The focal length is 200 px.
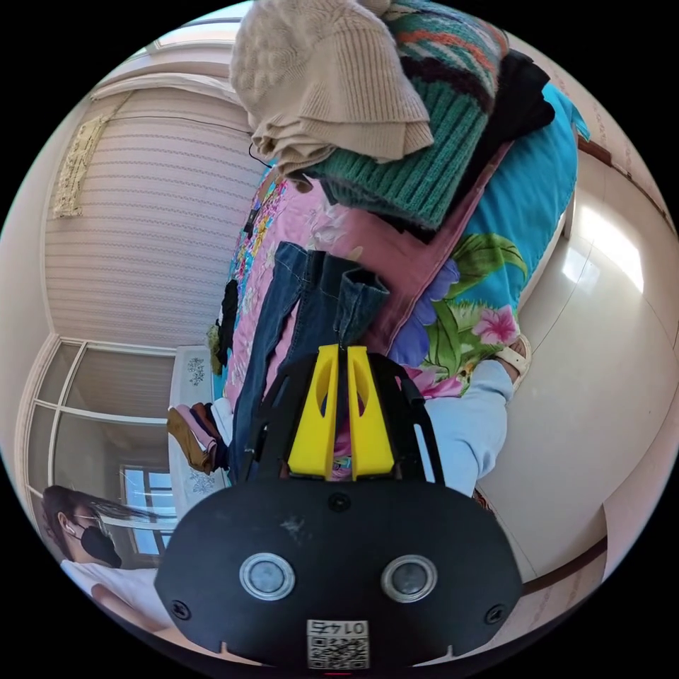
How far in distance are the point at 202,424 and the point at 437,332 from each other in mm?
953

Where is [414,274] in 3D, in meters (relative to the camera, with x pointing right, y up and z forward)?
(0.067, 0.066, 0.166)

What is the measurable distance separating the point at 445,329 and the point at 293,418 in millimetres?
159

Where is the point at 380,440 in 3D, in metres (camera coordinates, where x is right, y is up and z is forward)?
(0.014, -0.033, 0.067)

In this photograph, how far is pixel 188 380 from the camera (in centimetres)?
150.4

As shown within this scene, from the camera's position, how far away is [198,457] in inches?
24.60

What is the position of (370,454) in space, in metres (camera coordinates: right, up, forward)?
(0.010, -0.037, 0.063)

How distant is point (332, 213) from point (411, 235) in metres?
0.18

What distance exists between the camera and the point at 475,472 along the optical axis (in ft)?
0.51

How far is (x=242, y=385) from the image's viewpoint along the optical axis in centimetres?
73.3

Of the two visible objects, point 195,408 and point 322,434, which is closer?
point 322,434

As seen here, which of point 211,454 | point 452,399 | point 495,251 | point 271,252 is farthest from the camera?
point 211,454

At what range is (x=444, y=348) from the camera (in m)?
0.18

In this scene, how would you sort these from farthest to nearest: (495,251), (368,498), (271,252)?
(271,252) > (495,251) > (368,498)

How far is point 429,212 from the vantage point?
8.5 cm

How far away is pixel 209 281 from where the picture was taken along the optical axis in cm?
149.4

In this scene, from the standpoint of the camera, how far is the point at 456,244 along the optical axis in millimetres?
143

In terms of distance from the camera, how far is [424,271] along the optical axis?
16.1 cm

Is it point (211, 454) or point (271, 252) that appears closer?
point (271, 252)

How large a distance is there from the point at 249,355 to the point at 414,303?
60.8cm

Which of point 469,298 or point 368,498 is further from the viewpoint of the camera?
point 469,298

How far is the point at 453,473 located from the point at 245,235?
1.37 metres

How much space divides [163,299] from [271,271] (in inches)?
64.65
